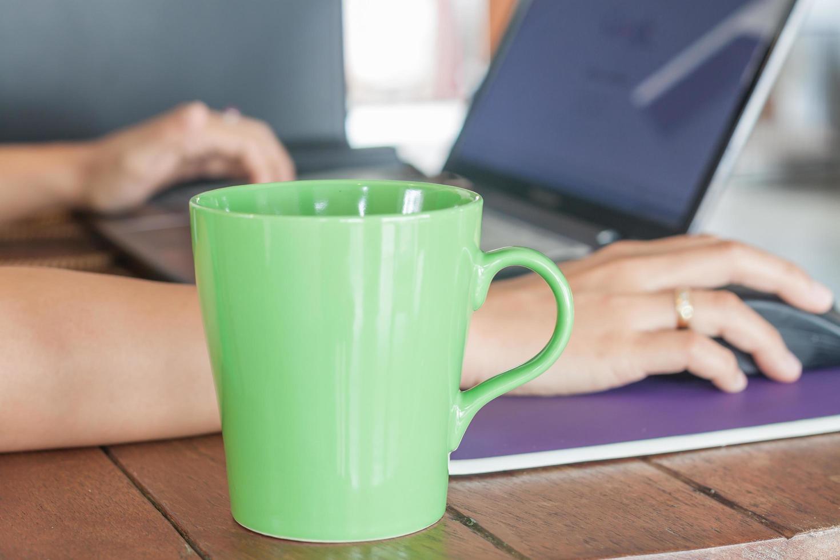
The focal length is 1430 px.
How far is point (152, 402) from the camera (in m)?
0.508
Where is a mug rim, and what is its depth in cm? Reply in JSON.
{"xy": [389, 216], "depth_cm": 40.9}
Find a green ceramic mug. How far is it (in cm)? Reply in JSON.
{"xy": [348, 348], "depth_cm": 41.5}
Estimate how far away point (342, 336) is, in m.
0.414
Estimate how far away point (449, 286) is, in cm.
42.6
